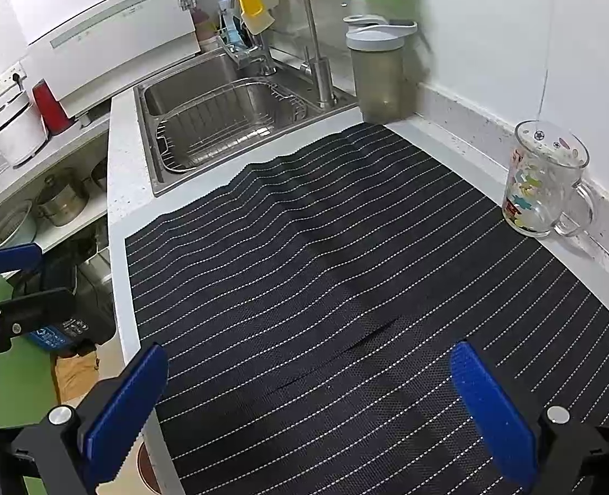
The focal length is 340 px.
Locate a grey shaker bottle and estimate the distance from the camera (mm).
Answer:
(378, 67), 443 mm

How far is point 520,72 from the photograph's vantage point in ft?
1.02

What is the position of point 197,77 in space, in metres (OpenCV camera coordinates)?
(-0.368, -0.584, 1.024)

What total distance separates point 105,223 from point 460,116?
162.3cm

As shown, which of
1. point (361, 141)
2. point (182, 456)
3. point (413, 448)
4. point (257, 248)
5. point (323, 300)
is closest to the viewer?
point (413, 448)

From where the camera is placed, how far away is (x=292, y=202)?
426mm

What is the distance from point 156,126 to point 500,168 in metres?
0.71

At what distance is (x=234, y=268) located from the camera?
378 mm

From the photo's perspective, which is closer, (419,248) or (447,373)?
(447,373)

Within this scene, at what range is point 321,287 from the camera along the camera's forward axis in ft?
1.11

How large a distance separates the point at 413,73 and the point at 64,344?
5.351 feet

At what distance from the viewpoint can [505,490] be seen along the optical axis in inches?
7.13

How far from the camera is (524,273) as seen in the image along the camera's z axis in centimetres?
30.4

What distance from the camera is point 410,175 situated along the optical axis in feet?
1.40

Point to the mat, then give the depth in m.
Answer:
(362, 277), 0.340 m

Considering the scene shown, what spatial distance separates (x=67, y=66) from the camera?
2.618 feet

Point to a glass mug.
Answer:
(544, 178)

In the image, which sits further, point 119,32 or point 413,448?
point 119,32

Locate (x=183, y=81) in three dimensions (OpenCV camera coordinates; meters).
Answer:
(-0.413, -0.566, 1.012)

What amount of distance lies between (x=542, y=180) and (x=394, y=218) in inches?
6.92
